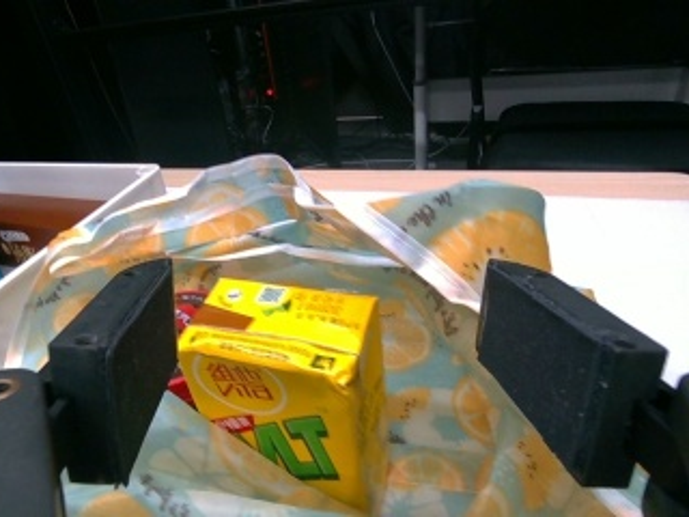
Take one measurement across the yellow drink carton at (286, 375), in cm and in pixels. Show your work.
Real size ≈ 6.7 cm
Edges: (275, 461), (298, 286)
Size in pixels = √((298 − 275)² + (461 − 286)²) = 177 px
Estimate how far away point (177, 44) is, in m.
1.471
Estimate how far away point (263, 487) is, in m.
0.167
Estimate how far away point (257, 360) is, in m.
0.149
